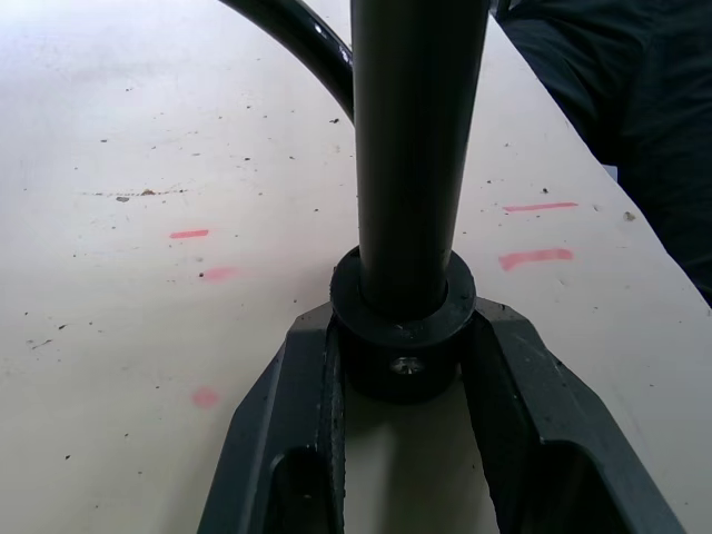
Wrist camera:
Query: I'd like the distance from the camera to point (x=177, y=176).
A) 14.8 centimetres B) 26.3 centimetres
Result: A)
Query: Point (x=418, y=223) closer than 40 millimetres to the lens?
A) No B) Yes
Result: A)
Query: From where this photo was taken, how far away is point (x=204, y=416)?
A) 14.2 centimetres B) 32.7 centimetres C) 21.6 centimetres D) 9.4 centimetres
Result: D)
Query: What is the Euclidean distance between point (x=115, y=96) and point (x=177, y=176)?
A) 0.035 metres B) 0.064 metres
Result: B)
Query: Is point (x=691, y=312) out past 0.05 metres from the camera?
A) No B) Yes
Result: B)
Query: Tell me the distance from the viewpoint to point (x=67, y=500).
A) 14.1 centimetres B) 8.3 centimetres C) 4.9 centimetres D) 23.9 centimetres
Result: B)
